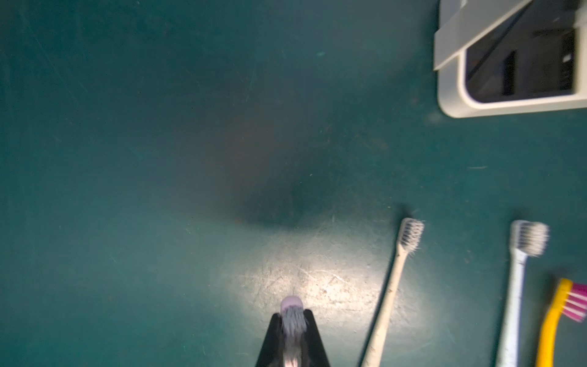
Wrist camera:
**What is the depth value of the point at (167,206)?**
~6.3 inches

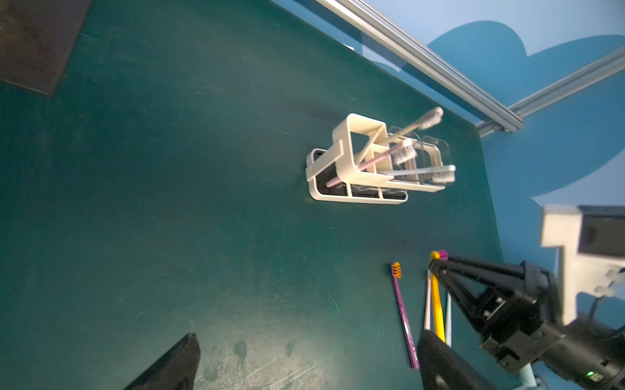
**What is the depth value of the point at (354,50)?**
~19.4 inches

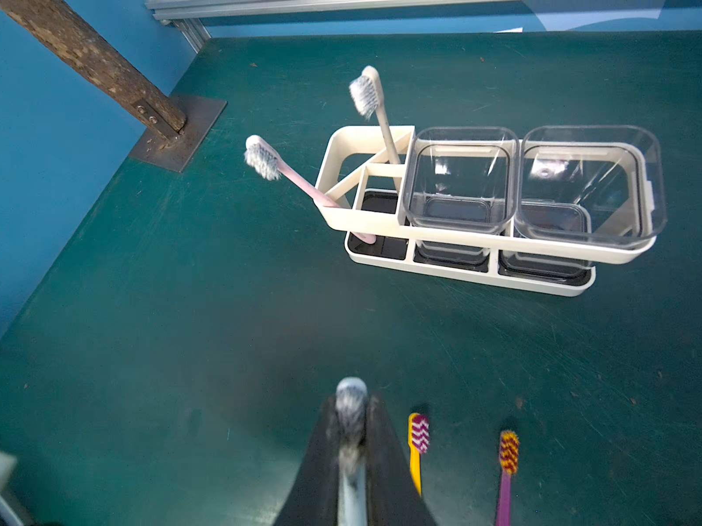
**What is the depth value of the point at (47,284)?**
~17.7 inches

